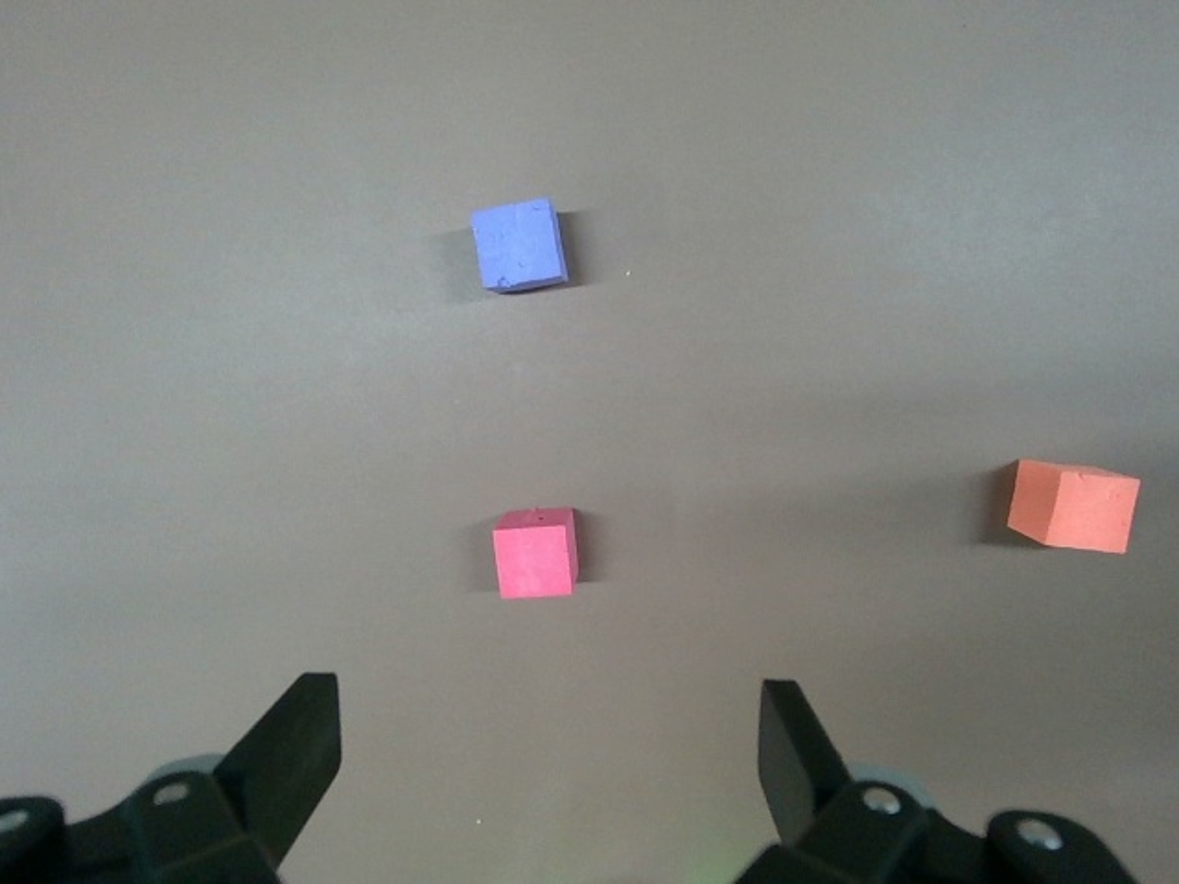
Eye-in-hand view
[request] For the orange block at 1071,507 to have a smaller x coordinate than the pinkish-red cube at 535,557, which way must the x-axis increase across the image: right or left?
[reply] left
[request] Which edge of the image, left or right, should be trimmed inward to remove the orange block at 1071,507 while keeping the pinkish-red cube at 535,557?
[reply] right
